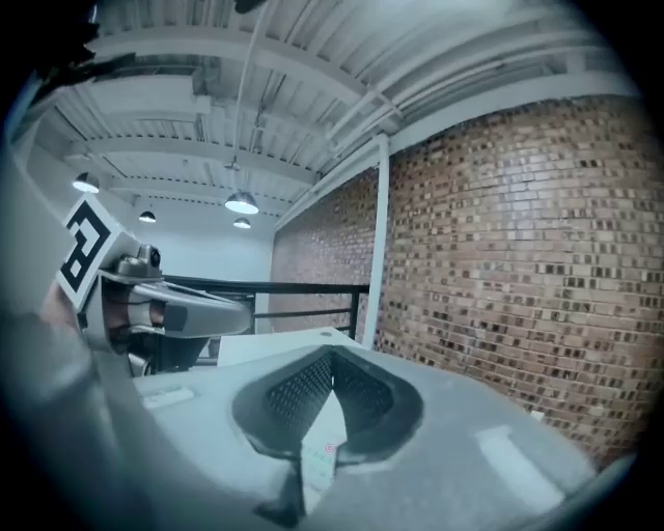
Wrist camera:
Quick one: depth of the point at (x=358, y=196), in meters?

Approximately 1.873 m.

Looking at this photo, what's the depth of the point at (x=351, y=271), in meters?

Approximately 1.883 m.

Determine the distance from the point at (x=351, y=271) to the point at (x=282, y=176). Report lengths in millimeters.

Approximately 2160 mm.

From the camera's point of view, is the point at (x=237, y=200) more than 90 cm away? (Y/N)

Y.

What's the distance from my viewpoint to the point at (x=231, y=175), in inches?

Approximately 115.3 in.

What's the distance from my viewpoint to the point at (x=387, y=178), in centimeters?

Approximately 131.9 cm.

